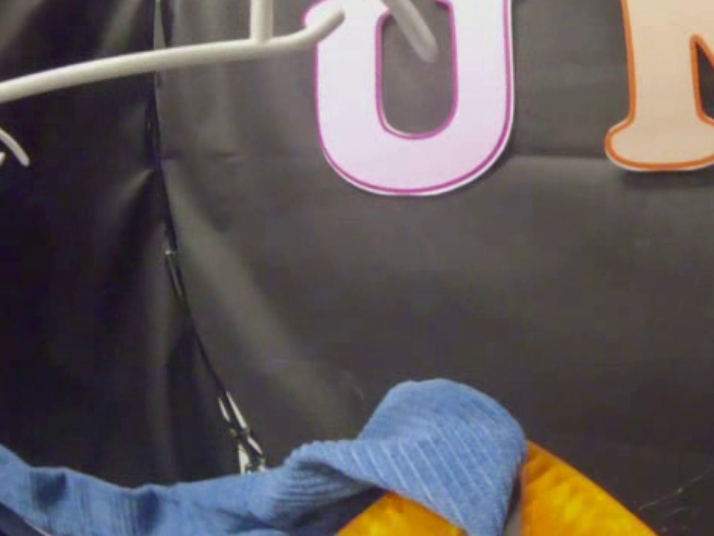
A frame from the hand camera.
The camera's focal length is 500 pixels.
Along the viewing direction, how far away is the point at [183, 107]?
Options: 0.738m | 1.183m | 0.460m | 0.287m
0.738m
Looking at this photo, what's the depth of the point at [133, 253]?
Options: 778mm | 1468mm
778mm
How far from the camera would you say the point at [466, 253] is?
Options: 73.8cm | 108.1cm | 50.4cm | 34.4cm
50.4cm
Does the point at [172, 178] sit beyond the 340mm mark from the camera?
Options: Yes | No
Yes
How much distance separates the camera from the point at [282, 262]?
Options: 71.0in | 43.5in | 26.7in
26.7in
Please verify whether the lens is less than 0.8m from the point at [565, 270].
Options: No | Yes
Yes
